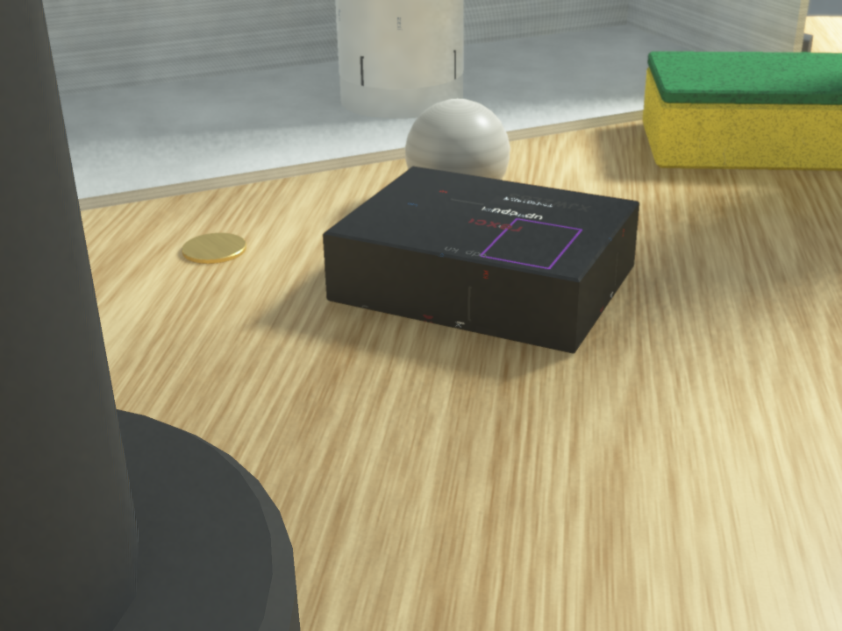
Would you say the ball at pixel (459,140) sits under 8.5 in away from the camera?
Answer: No.
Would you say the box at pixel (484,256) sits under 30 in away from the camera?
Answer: Yes.
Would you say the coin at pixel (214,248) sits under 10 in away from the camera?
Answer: No.
